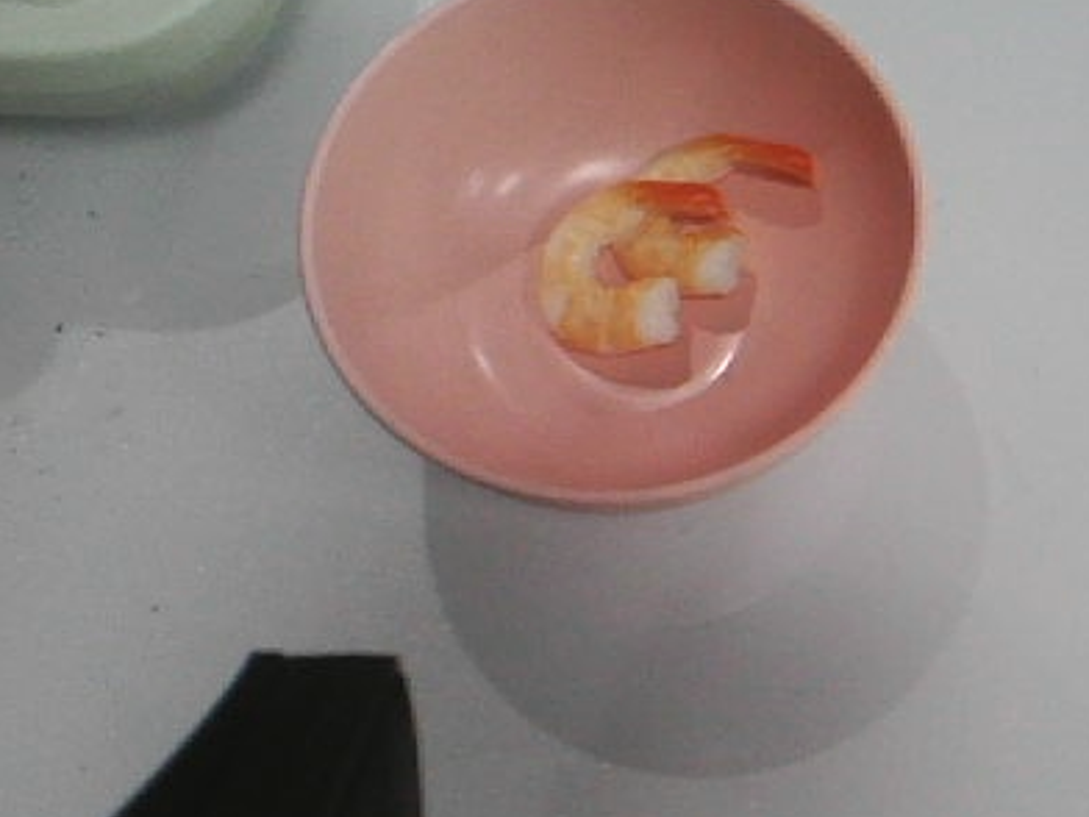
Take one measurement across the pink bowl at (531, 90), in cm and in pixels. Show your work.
Real span ≈ 13.2 cm
Edge pixels: (304, 232), (920, 232)
Span in the image = 920 - 304 = 616 px
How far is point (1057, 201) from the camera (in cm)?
36.0
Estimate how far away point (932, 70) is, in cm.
37.6
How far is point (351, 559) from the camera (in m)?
0.326
